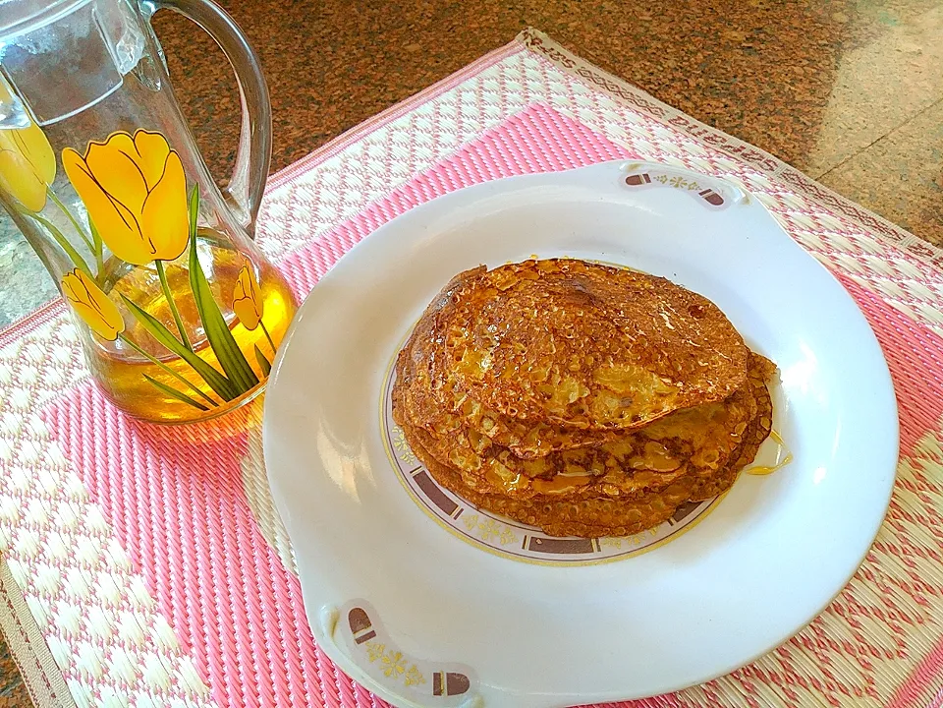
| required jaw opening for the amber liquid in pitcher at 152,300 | 0.091 m |
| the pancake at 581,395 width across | 0.144 m |
